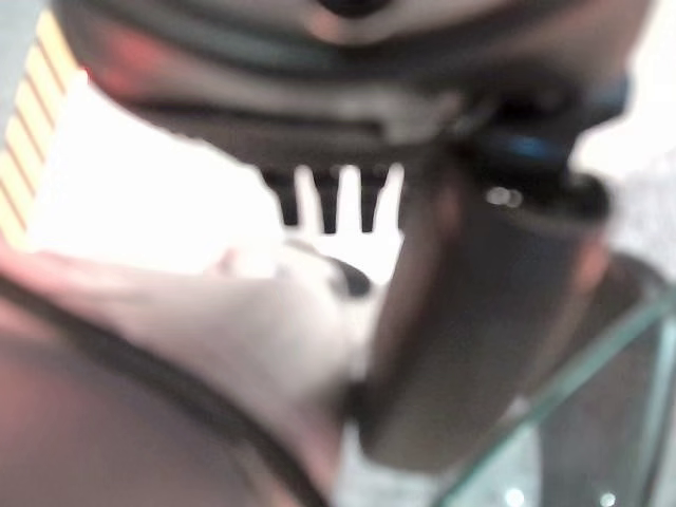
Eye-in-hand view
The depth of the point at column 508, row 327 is 2 in.
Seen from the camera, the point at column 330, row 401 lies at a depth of 3 in.
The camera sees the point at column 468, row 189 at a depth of 2 in.
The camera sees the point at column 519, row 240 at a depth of 2 in.
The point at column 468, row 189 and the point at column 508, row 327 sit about 1 in from each other.
